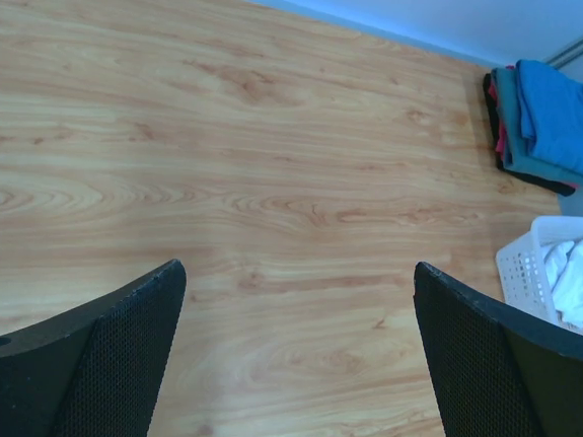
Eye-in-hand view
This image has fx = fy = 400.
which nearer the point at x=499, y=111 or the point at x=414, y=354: point at x=414, y=354
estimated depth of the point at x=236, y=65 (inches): 22.3
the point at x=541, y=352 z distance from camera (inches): 2.7
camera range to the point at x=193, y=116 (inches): 20.4
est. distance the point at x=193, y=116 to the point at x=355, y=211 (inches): 10.4
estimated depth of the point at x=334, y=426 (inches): 19.0
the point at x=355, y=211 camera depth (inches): 23.0
